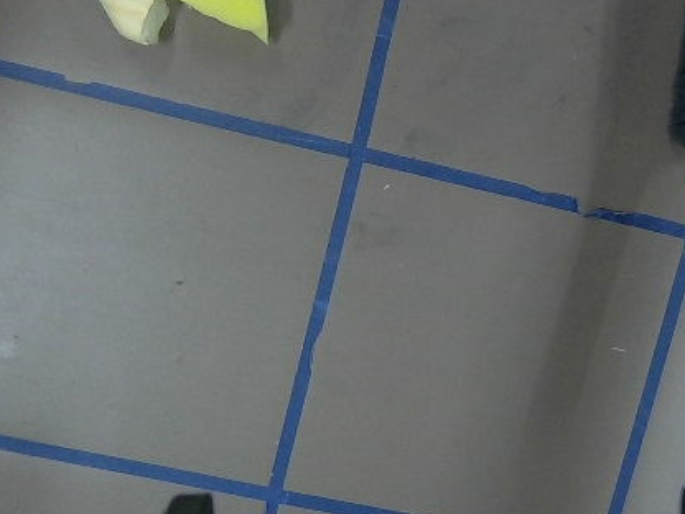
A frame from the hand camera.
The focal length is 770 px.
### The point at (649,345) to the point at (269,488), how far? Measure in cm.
That's roughly 28 centimetres.

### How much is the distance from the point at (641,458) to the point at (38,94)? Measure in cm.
47 centimetres or so.

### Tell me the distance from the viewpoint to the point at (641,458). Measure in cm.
Looks like 53 centimetres.

